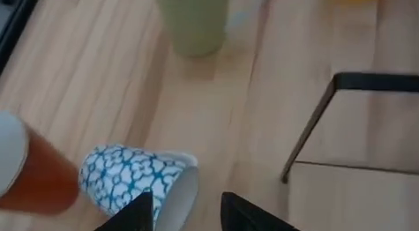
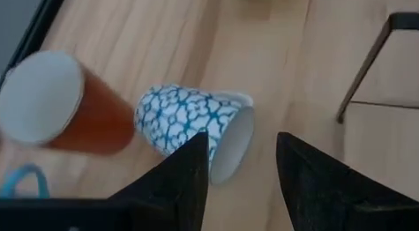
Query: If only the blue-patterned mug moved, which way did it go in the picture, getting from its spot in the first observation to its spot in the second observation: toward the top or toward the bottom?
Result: toward the top
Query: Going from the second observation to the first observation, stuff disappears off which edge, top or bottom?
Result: bottom
